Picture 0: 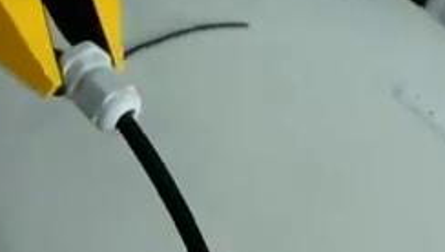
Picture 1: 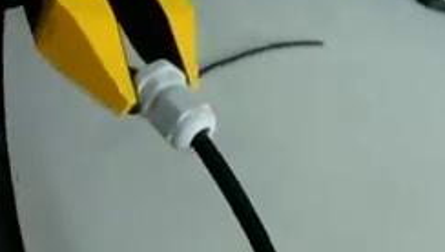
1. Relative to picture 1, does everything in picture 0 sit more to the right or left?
Left.
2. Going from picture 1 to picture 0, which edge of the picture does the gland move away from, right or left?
Right.
